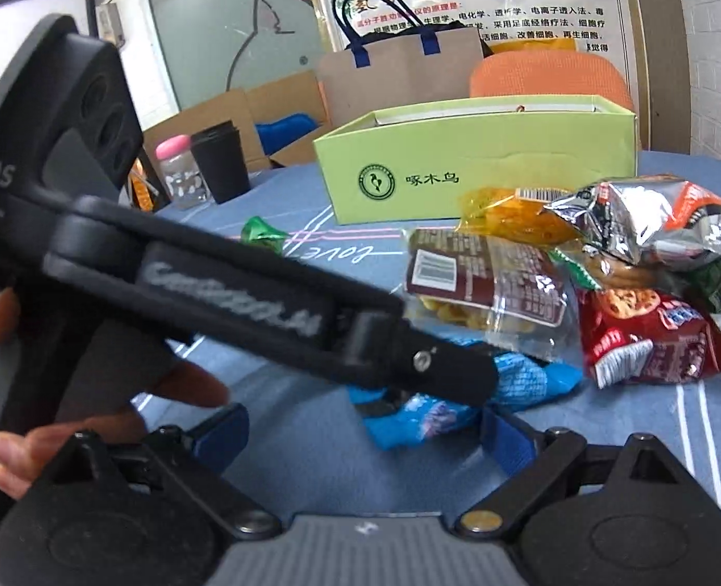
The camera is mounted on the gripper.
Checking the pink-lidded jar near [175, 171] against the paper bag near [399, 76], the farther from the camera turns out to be the paper bag.
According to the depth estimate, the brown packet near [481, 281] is 17.0 cm from the camera.
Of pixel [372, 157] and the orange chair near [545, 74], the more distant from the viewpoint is the orange chair near [545, 74].
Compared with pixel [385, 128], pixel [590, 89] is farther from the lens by 29.3 cm.
